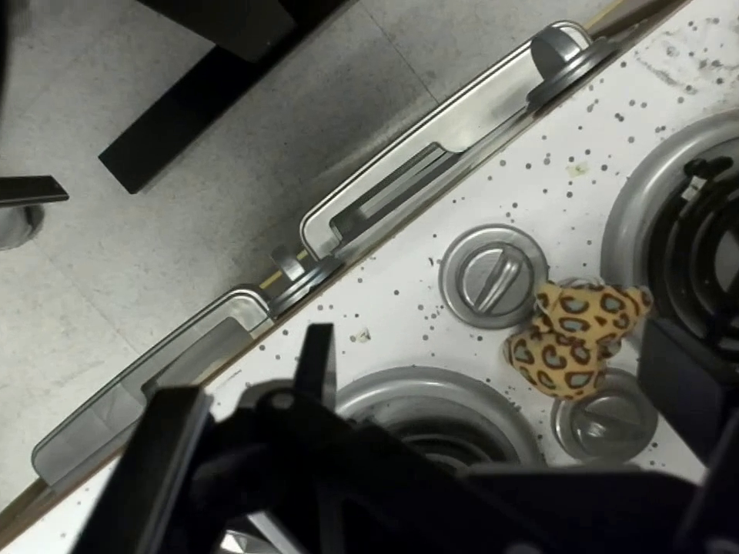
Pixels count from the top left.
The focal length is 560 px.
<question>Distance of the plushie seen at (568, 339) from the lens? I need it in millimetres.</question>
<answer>251 millimetres</answer>
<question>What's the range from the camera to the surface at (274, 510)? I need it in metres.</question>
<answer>0.106 metres</answer>
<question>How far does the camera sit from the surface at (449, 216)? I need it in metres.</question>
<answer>0.279 metres</answer>
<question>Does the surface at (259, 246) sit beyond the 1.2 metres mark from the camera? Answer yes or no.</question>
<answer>no</answer>
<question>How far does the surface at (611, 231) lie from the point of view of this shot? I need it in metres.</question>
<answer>0.264 metres</answer>
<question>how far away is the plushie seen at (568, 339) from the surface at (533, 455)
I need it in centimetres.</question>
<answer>8.1 centimetres</answer>
